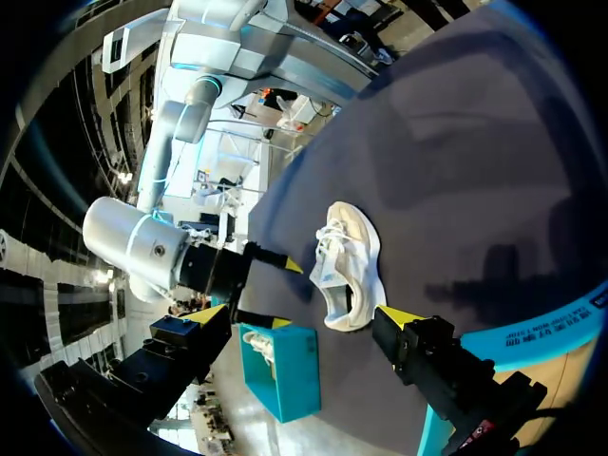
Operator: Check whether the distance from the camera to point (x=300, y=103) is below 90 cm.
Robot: no
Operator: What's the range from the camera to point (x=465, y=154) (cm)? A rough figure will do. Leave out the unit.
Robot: 24
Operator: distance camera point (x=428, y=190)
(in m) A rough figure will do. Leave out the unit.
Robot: 0.31
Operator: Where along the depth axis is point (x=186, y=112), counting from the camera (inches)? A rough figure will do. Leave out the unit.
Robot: 18
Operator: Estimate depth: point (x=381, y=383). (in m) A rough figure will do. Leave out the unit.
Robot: 0.32
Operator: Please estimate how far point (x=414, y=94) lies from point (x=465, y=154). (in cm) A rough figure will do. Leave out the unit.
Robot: 20
